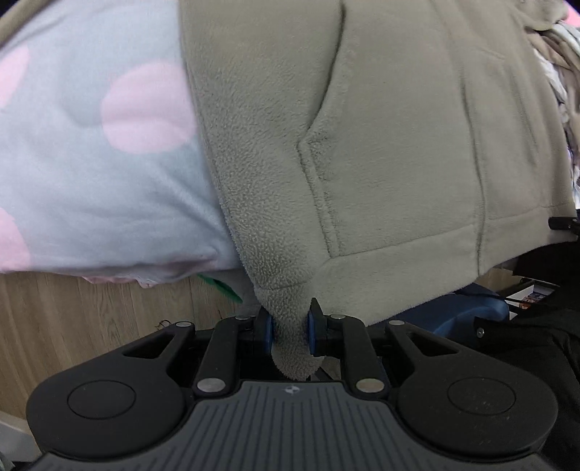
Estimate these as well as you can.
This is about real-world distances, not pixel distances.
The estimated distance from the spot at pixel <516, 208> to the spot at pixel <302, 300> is 0.282 m.
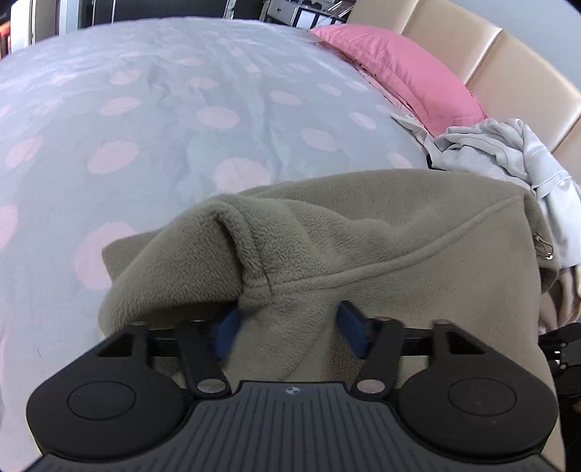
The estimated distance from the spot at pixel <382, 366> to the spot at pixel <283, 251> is 0.070 m.
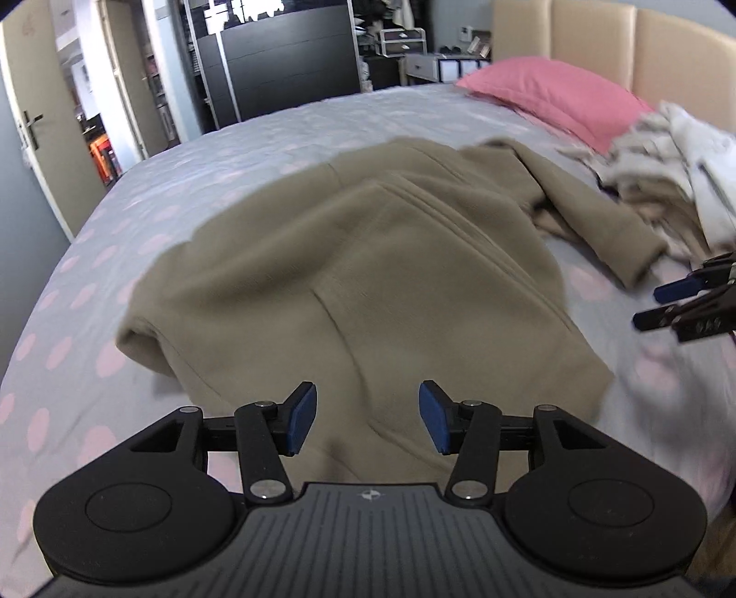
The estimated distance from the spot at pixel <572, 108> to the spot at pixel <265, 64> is 1.976 m.
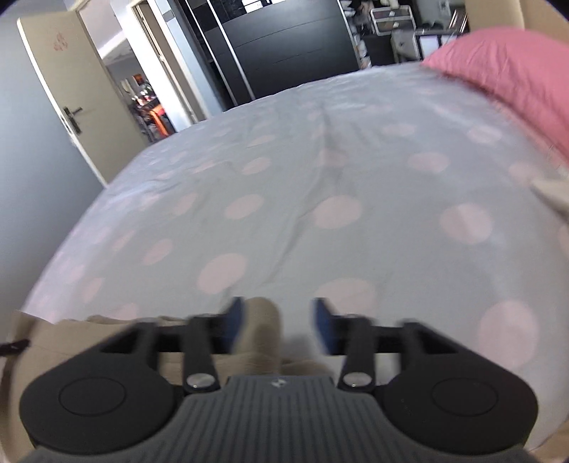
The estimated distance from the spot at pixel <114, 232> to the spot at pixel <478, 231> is 0.783 m.
